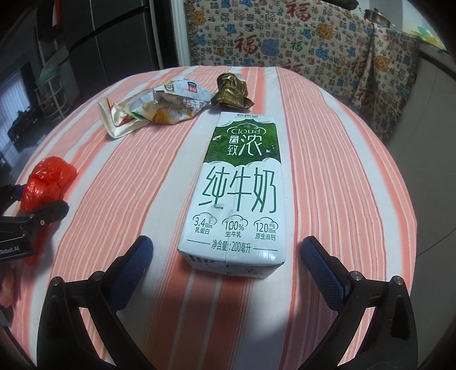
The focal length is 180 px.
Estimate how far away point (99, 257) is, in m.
0.100
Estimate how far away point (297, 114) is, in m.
0.209
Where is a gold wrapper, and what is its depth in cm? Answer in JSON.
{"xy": [233, 93], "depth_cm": 20.7}
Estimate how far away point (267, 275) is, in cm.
8.7
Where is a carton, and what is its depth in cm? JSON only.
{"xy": [233, 231], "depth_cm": 7.9}
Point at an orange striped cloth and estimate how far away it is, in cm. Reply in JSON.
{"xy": [189, 319], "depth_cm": 8.0}
